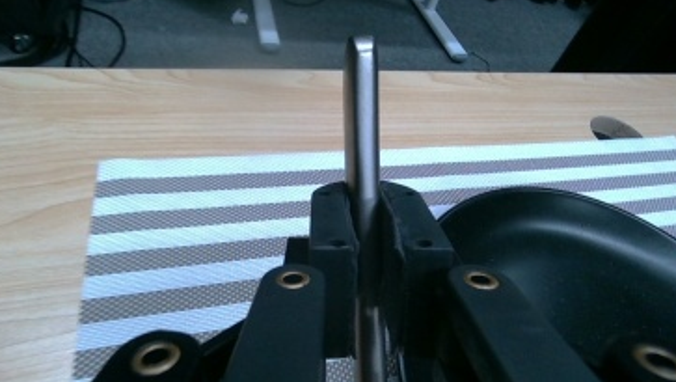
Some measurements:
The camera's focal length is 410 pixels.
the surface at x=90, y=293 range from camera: 175 mm
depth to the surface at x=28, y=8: 1022 mm
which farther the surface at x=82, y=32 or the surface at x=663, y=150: The surface at x=82, y=32
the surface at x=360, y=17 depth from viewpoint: 1648 mm
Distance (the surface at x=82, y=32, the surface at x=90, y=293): 1388 mm
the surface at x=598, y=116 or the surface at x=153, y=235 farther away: The surface at x=598, y=116
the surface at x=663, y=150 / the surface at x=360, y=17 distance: 1475 mm
